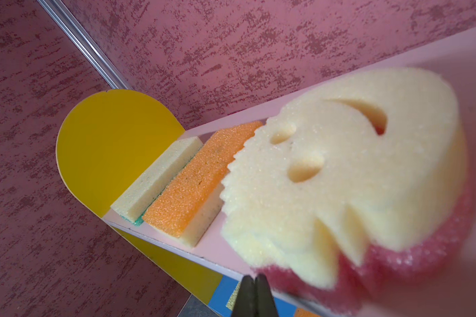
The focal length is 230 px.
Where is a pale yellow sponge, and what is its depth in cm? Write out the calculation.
Location: (348, 175)
Edges: (225, 238), (458, 117)
Apparent span = √((458 − 225)² + (238 − 117)²) = 263 px
Actual span ≈ 8.9 cm
Distance from the camera = focal length × actual span / apparent span = 230 × 8.9 / 263 = 7.8 cm
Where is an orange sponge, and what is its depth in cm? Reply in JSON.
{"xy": [183, 211], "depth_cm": 16.3}
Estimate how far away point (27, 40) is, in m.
0.521
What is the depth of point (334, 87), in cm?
12.1
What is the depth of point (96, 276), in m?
0.596
